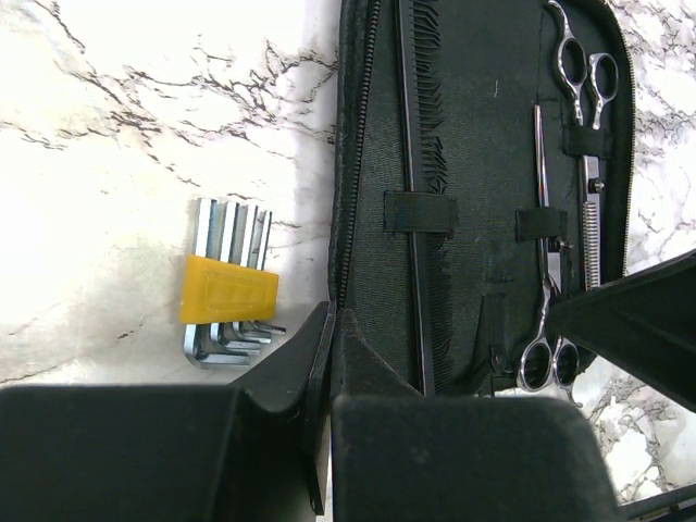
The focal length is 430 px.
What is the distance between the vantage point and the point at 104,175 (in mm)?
135

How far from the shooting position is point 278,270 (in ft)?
0.537

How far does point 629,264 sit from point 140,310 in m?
0.286

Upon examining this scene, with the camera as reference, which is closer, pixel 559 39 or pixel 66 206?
pixel 66 206

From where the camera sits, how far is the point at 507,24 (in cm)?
20.3

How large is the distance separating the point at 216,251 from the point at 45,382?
0.214 ft

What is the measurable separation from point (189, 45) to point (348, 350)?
4.68 inches

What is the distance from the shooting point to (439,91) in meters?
0.183

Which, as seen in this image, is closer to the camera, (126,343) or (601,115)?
(126,343)

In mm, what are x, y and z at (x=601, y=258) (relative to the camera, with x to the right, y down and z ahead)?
(145, -5, 244)

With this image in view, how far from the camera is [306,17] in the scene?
16.4 cm

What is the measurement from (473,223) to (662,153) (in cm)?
19.4

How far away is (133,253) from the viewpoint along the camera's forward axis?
0.139 metres

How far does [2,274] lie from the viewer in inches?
4.86

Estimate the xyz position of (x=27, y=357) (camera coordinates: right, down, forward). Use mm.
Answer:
(-98, 27, 127)

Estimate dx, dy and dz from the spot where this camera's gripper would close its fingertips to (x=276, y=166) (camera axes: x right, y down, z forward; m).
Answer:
(-0.022, -0.056, 0.012)

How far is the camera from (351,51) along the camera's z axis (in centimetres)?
16.7

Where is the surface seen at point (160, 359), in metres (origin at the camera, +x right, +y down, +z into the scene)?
(-0.065, 0.032, 0.145)

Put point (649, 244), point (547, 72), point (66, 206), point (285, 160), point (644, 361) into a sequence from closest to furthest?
point (66, 206), point (285, 160), point (644, 361), point (547, 72), point (649, 244)

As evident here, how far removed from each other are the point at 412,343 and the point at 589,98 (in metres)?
0.173

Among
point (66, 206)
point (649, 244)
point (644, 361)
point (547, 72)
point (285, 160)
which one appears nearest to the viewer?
point (66, 206)

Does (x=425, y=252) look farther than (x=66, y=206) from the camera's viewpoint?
Yes

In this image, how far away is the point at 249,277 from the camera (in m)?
0.152

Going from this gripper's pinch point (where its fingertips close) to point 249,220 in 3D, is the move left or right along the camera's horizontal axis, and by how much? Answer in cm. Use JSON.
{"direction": "left", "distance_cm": 3.0}

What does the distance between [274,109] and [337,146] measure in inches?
1.07

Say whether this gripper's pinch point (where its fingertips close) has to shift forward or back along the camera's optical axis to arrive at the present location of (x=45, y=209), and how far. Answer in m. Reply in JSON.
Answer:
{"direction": "back", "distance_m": 0.022}

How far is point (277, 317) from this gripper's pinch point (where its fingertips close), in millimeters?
26
